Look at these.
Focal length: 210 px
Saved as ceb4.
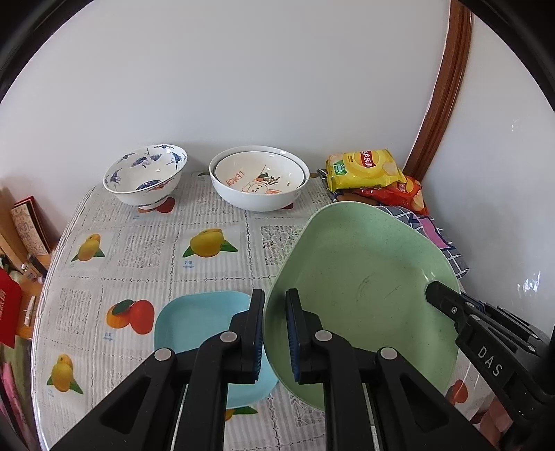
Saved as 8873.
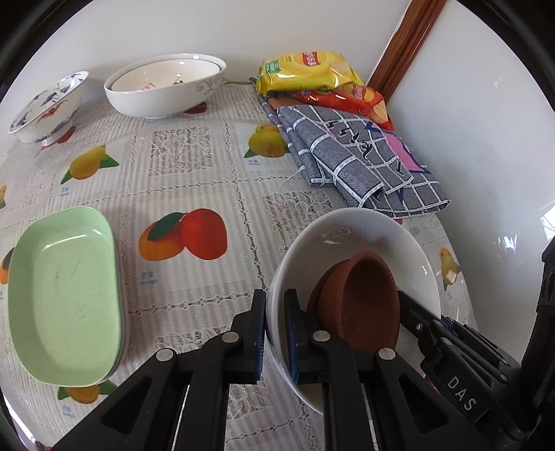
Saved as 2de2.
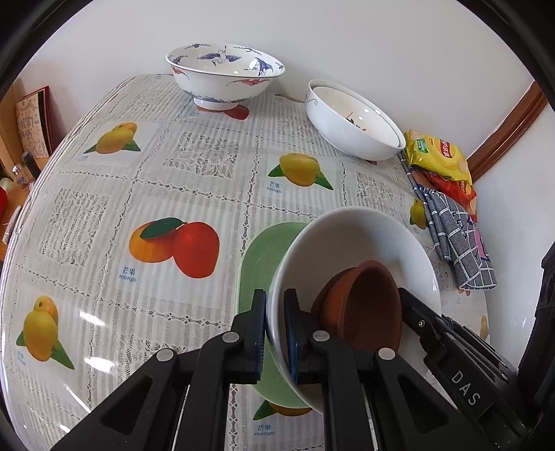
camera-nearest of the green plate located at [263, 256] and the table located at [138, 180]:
The green plate
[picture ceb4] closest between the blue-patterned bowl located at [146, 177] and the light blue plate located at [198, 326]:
The light blue plate
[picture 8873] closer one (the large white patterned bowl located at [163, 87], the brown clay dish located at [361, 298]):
The brown clay dish
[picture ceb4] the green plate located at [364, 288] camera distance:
15cm
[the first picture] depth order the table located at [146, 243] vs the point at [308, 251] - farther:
The table located at [146, 243]
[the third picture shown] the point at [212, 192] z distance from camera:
21cm
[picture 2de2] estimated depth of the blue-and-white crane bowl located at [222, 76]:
19cm
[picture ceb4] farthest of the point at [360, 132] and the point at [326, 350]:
The point at [360, 132]
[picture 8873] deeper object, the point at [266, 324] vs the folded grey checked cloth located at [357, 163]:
The folded grey checked cloth located at [357, 163]
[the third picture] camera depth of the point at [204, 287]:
17cm
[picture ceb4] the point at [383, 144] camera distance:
53cm
